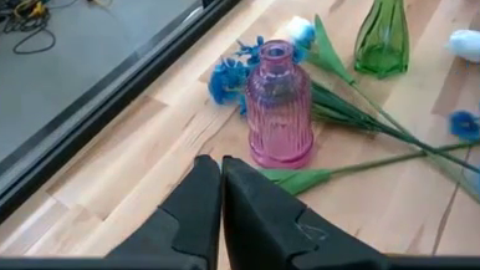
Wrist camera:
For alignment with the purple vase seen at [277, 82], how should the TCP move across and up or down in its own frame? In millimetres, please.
69 millimetres to the right and 46 millimetres down.
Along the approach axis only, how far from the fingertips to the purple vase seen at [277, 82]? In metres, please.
0.234 metres.
